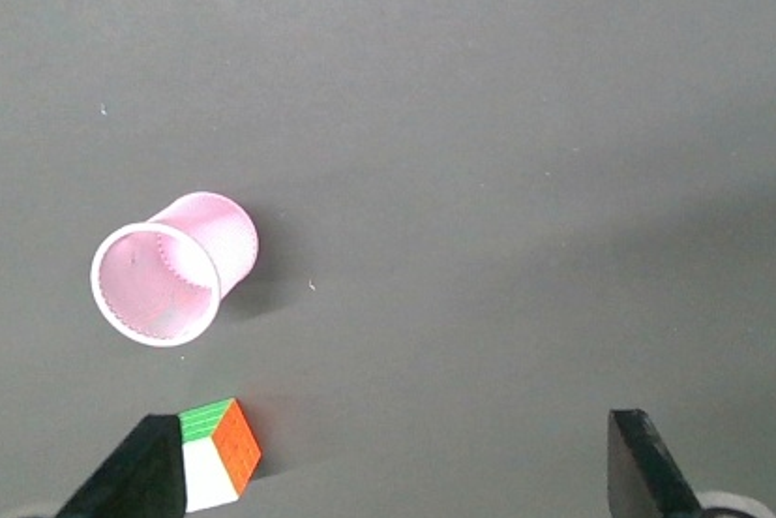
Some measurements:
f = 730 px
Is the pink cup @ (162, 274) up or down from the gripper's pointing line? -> The gripper should go down.
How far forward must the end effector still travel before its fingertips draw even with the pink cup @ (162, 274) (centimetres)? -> 38.2 cm forward.
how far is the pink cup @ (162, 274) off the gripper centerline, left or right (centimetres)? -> That's 20.4 cm left.
